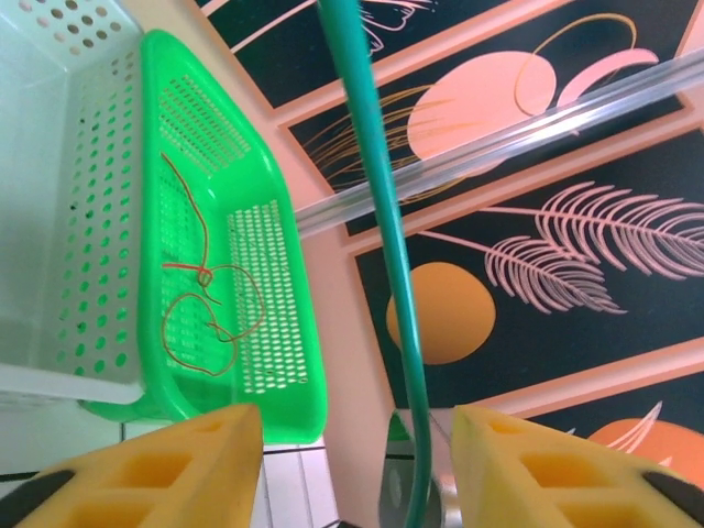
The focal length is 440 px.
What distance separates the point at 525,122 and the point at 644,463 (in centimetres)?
80.2

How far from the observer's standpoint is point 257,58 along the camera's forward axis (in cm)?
53.8

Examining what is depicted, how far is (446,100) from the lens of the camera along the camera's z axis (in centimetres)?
68.2

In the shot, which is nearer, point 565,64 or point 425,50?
point 425,50

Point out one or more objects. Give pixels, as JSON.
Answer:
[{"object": "teal-green cable", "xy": [380, 220]}]

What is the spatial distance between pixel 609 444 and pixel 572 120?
52.3cm

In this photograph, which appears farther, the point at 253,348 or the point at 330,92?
the point at 330,92

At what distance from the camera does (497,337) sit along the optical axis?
0.697 metres

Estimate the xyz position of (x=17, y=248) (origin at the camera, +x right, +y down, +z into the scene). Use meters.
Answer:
(-0.225, -0.012, 0.290)

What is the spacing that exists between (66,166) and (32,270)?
0.096 metres

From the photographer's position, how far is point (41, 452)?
0.263 m

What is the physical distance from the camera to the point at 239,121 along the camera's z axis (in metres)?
0.515

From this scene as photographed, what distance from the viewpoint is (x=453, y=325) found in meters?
0.727

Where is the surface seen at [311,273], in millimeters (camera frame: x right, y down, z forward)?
(-73, 13, 840)

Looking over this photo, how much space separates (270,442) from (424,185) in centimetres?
60.2

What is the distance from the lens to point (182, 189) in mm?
512

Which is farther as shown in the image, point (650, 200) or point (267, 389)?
point (650, 200)

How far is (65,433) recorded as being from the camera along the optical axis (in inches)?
11.06
